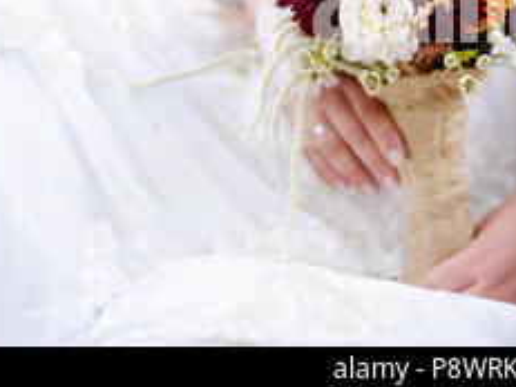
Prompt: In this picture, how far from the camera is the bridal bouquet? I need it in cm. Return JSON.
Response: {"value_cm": 103}

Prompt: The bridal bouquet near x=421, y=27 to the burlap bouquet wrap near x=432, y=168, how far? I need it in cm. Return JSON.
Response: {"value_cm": 18}

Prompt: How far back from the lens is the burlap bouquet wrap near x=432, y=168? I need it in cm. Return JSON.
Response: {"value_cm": 117}

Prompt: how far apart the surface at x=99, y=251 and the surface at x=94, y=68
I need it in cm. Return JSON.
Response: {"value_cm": 16}

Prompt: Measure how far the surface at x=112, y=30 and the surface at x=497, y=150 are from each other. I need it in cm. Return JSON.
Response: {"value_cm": 34}

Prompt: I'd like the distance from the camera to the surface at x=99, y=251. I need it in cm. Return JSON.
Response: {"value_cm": 112}

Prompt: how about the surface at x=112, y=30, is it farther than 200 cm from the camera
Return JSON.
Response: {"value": false}

